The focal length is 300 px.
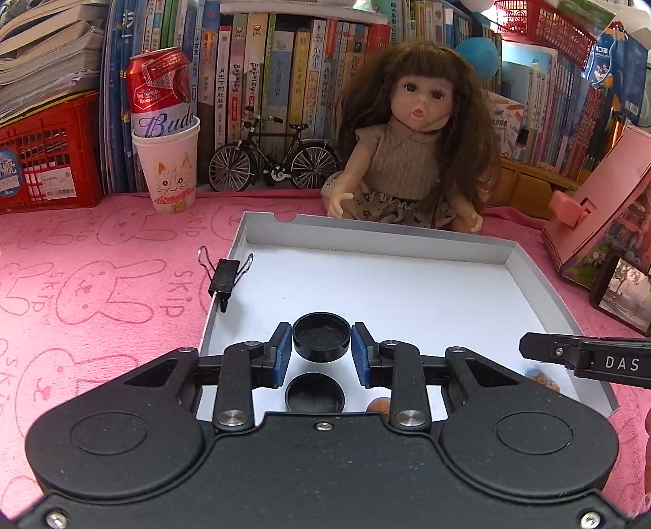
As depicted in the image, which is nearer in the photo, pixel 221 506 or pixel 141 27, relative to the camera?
pixel 221 506

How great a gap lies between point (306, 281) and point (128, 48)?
33.4 cm

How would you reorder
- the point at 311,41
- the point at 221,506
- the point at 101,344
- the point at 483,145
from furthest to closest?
the point at 311,41 → the point at 483,145 → the point at 101,344 → the point at 221,506

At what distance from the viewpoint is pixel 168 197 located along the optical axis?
11.95 inches

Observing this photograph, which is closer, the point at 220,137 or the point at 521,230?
the point at 220,137

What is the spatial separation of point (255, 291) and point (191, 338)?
0.212ft

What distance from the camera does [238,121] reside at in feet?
1.156

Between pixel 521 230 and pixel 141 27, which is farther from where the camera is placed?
pixel 521 230

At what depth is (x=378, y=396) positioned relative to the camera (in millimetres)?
177

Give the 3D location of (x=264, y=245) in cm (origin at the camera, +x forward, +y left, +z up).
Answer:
(28.4, 5.6, 1.0)

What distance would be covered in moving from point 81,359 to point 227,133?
1.020ft

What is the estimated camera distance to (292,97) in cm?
36.0

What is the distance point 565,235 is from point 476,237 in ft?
0.583

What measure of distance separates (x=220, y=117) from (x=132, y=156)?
12.6cm

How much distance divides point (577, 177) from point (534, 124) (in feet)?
0.769

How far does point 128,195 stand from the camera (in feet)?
1.103

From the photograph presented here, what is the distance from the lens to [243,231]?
261 mm

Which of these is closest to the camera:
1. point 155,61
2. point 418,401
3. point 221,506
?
point 221,506

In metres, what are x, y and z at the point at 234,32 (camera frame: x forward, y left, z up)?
(0.283, 0.108, 0.271)

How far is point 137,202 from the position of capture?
326 mm

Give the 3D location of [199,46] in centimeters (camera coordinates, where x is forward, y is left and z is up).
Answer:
(27.8, 14.9, 25.2)

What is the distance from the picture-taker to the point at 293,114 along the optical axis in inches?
14.59

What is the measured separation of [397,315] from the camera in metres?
0.237
